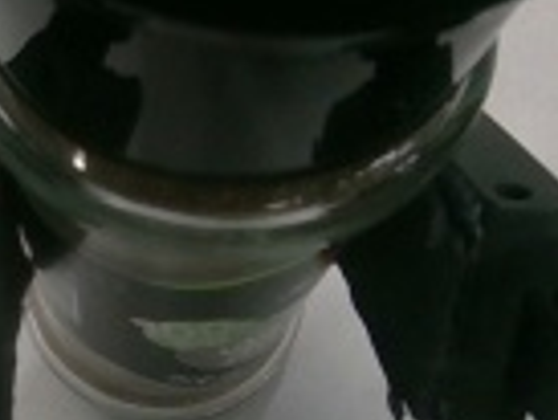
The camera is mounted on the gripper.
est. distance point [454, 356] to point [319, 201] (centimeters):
2.0
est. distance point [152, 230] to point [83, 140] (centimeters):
0.8
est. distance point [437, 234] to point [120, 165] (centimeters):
2.9
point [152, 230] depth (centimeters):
6.1
